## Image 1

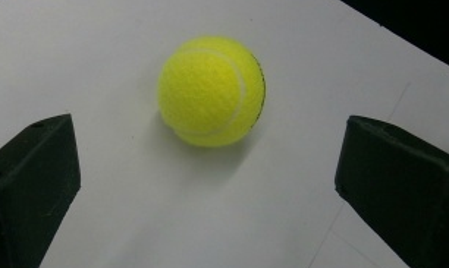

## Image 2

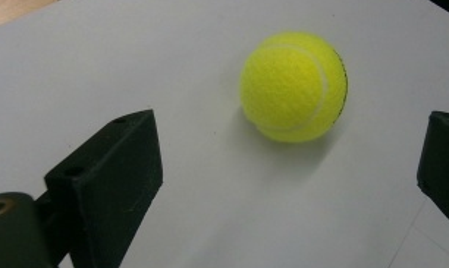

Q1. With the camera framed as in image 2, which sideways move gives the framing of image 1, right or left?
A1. Right

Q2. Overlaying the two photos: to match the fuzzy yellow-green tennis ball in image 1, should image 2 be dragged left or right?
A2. Left

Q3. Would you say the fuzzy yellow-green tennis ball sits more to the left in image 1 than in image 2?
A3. Yes

